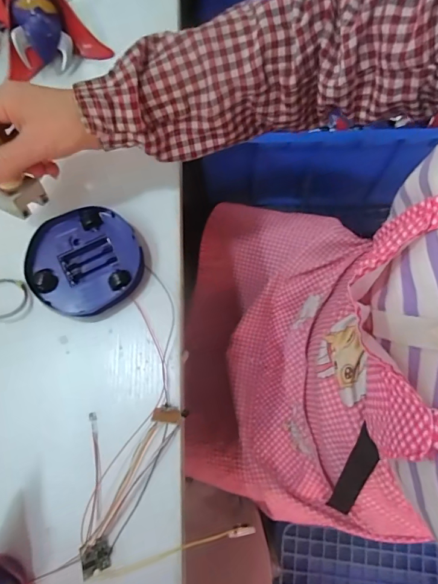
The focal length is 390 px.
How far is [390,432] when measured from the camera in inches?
10.32

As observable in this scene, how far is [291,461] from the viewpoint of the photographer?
1.602ft

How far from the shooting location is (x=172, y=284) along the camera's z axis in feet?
1.308

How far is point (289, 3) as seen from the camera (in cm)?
30.4

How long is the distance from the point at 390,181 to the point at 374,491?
55.3cm

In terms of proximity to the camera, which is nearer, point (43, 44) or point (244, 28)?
point (244, 28)

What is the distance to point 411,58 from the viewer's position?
265 millimetres

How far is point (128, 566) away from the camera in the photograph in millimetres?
328

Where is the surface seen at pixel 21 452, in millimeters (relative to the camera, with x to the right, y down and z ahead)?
(-184, 149, 363)

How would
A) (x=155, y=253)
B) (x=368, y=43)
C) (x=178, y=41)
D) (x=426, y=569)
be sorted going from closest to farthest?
(x=368, y=43), (x=178, y=41), (x=155, y=253), (x=426, y=569)

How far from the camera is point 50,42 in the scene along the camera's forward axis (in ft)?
1.452

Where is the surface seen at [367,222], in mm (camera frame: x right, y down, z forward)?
(307, -143, 807)

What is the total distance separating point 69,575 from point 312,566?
471 mm

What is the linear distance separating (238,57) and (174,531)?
0.399 m

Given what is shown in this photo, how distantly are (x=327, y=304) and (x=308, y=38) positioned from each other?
0.282 metres

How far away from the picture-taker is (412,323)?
26.4 centimetres

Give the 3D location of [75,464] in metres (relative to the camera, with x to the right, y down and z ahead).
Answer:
(-0.131, 0.157, 0.356)

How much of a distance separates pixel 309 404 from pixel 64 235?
0.327m

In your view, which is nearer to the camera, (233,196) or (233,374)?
(233,374)

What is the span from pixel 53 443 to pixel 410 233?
1.152 ft

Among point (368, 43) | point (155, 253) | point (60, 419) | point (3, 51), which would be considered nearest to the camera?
point (368, 43)

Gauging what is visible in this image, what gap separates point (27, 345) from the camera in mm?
386

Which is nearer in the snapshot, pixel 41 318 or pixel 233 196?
pixel 41 318
